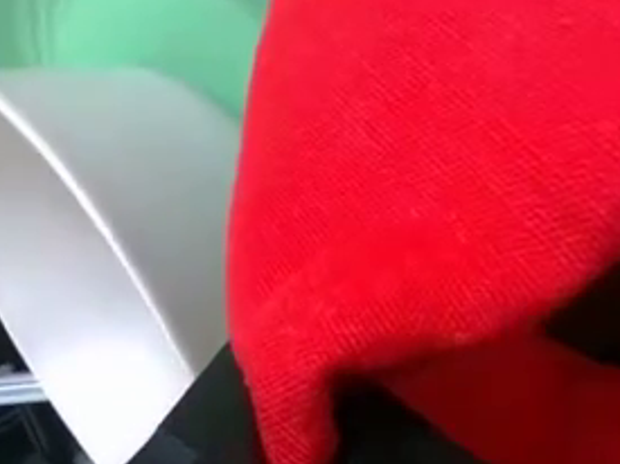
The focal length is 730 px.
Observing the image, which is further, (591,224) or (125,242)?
(125,242)

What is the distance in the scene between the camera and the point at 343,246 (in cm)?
9.0

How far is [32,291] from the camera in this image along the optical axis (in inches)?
11.10

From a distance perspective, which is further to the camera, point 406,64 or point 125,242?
point 125,242

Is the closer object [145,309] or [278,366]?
[278,366]

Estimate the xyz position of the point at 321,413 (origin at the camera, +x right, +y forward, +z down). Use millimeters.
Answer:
(1, 78, 19)

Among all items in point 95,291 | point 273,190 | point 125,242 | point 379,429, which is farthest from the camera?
point 95,291

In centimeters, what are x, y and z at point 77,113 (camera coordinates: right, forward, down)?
(-5.6, 17.0, -2.9)

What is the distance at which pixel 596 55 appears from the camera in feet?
0.277

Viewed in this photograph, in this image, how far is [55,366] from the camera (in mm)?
286

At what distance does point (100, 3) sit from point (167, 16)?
39mm

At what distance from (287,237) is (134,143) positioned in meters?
0.091

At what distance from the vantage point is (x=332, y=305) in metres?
0.086

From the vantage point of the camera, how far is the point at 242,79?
0.208m

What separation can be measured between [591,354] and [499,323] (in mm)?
68

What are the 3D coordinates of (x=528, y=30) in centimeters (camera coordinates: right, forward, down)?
(2.4, 8.7, -2.3)

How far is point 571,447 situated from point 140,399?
7.72 inches

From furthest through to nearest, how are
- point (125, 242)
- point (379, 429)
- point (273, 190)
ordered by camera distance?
point (125, 242)
point (273, 190)
point (379, 429)

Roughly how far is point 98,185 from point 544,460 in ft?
0.331

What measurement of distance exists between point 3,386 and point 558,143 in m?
0.634

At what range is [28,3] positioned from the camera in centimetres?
26.1

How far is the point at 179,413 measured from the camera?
0.248ft

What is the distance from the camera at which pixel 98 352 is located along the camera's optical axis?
0.290 m
